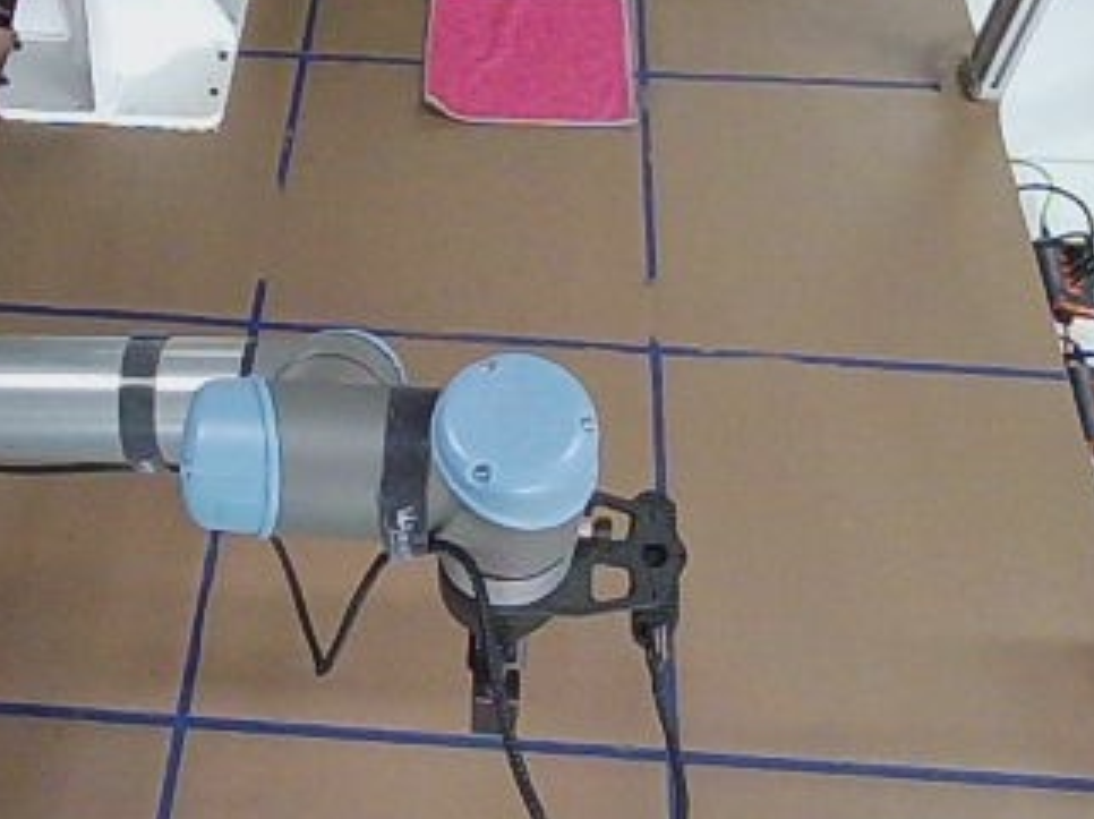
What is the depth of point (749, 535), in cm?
111.8
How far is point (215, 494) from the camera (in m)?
0.582
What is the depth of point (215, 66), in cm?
144.5
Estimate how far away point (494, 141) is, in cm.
139.7
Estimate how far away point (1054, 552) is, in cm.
111.0
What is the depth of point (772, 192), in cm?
135.5
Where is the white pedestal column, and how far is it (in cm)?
(110, 22), 136.2 cm
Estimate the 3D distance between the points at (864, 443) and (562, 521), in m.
0.691
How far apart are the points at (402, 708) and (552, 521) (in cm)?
50.5
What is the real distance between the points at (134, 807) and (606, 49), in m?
0.986
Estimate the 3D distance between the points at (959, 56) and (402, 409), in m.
1.141
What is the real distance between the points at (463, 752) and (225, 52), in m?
0.852
